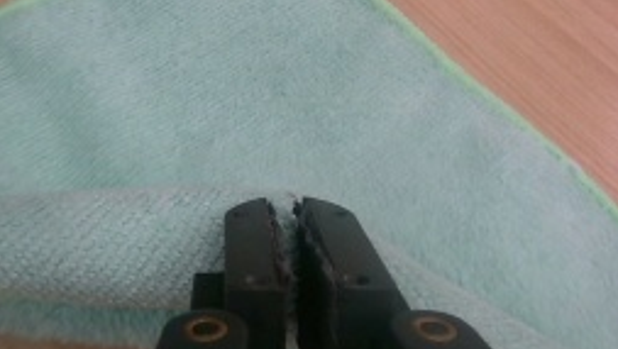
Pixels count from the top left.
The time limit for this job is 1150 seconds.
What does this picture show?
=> A black two-fingered gripper is at a fold of a pale blue-green cloth lying on a wooden-looking surface.
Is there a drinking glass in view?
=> No, there is no drinking glass in view.
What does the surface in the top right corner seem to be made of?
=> It seems to be made of wood, or something with a wood-grain finish.
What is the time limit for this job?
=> 1150 seconds
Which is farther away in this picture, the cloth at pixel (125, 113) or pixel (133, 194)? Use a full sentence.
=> Comparing the cloth at pixel (125, 113) with pixel (133, 194), the object at greater depth is the cloth at pixel (125, 113).
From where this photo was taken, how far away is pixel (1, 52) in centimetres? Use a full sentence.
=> From the viewpoint of this photo, pixel (1, 52) is 17.4 centimeters away.
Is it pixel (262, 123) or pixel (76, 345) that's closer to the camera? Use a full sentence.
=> Of pixel (262, 123) and pixel (76, 345), nearest the camera position is pixel (76, 345).
